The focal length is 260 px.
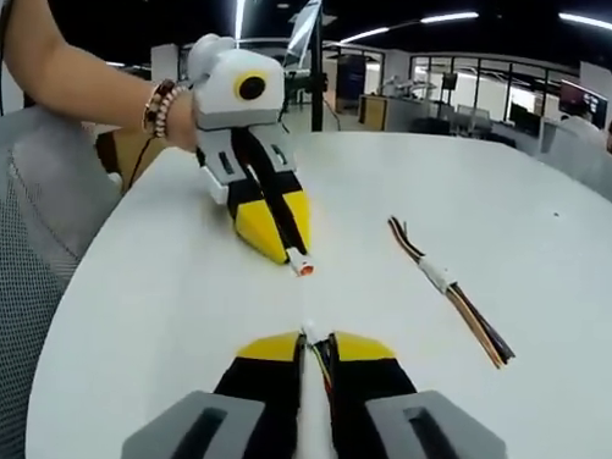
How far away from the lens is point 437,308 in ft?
0.460

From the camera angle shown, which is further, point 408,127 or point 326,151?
point 408,127

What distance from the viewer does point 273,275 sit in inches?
6.65

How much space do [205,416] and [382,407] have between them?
4.6 cm

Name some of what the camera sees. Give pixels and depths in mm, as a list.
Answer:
- tiny pale connector [308, 328]: 132 mm

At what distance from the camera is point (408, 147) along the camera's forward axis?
1.692 feet

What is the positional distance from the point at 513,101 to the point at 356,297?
18.684ft

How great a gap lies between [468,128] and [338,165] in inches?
193.37

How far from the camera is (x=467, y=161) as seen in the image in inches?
17.74

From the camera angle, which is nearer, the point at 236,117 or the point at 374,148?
the point at 236,117

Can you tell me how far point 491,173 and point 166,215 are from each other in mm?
534

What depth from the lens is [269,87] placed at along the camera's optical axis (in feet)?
0.615

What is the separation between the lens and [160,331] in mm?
123

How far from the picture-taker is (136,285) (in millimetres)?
152

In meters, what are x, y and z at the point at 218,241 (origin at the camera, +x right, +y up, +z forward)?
(-0.072, -0.010, 0.202)

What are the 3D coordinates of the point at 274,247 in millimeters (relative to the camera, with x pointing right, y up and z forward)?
(-21, -12, 174)

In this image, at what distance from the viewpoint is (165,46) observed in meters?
4.088
